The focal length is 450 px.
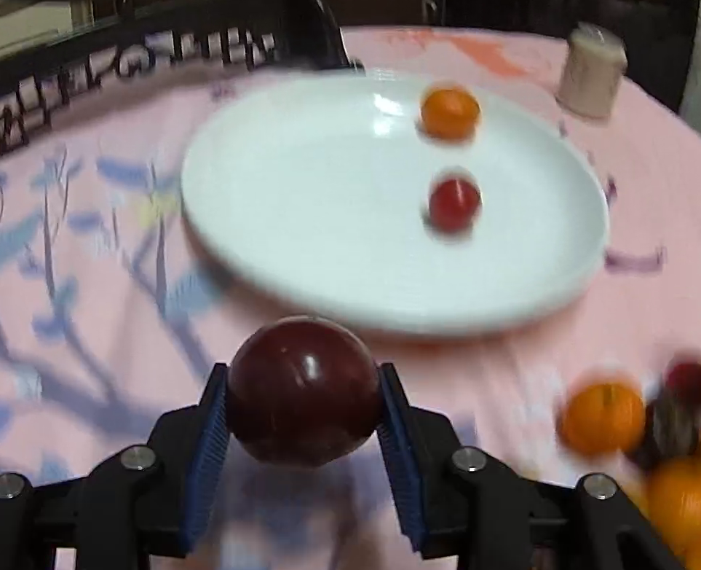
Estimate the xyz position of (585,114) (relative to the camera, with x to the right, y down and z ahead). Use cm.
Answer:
(24.9, -17.0, 39.6)

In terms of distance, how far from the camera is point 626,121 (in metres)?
0.41

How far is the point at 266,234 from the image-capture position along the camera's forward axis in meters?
0.24

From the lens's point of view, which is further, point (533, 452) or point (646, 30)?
point (646, 30)

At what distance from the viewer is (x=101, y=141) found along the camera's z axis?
305mm

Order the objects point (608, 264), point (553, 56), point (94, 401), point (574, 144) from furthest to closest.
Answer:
point (553, 56), point (574, 144), point (608, 264), point (94, 401)

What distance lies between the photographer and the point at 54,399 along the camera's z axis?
16.8cm

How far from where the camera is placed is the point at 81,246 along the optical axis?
231 millimetres

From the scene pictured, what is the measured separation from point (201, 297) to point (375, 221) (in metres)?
0.11

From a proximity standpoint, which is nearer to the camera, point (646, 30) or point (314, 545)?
point (314, 545)

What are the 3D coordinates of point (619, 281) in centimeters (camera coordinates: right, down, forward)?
(17.0, 0.0, 24.5)

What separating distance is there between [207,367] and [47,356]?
85 millimetres

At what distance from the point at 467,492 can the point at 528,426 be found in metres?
0.13

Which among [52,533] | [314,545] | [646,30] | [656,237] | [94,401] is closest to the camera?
[52,533]

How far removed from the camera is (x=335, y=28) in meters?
0.37

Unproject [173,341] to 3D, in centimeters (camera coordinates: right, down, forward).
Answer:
(-8.2, 2.7, 19.6)

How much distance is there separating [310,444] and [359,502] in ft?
0.24

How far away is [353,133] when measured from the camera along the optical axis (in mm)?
321

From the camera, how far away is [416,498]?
7.4 cm

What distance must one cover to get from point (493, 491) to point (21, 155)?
39.9 cm

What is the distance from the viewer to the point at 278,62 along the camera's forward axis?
1.339ft

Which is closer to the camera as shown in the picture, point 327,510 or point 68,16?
point 327,510
